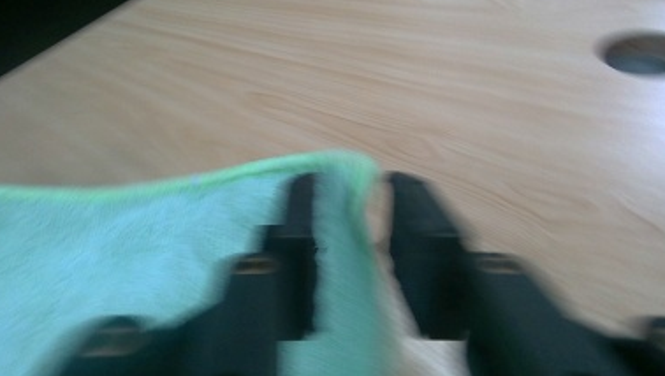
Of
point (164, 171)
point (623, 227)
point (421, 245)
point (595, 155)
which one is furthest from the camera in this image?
point (164, 171)

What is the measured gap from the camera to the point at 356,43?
0.311 metres

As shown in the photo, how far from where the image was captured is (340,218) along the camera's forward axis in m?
0.198

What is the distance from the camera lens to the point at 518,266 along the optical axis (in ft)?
0.231

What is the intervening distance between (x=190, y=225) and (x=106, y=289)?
0.054 meters

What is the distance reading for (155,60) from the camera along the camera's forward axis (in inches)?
14.37

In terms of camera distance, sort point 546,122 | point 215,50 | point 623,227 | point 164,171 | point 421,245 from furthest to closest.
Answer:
point 215,50 → point 164,171 → point 546,122 → point 623,227 → point 421,245

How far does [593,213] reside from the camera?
175 millimetres

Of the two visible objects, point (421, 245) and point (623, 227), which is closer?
point (421, 245)

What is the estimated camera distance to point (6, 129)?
337 millimetres

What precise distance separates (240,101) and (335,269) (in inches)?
6.57

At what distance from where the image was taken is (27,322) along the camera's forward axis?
196 mm

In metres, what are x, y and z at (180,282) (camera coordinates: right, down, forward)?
(-0.078, 0.048, 0.194)

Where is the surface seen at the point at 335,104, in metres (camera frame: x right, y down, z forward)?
(0.002, -0.058, 0.263)

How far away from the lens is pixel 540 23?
278mm

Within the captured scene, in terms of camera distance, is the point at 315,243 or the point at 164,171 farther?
the point at 164,171

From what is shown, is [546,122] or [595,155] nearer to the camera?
[595,155]

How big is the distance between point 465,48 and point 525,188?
0.435 feet

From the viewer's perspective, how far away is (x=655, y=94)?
0.214 m

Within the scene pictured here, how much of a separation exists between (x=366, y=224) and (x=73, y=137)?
26.0 centimetres

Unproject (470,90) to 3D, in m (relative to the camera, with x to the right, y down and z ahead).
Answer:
(0.088, -0.062, 0.245)

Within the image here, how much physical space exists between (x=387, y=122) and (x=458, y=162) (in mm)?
54

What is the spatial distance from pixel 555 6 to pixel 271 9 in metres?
0.254
